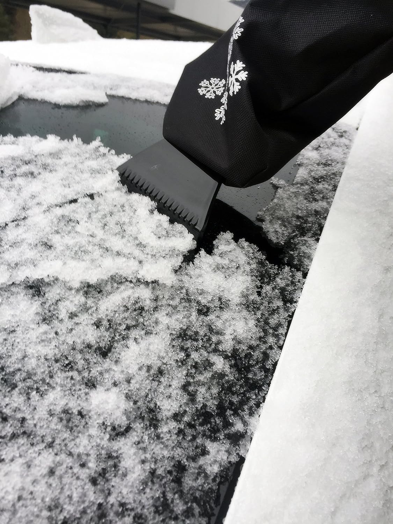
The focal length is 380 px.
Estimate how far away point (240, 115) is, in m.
0.350
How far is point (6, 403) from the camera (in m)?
0.266
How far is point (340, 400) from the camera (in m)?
0.292
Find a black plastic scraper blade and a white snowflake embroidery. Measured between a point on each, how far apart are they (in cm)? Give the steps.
Black plastic scraper blade: at (172, 184), depth ≈ 39.9 cm
White snowflake embroidery: at (230, 77), depth ≈ 35.7 cm
Gap across the image ≈ 10.9 cm
Depth gap = 39.9 − 35.7 = 4.2 cm
Distance = √(gap across the image² + depth gap²) = √(10.9² + 4.2²) = 11.7 cm
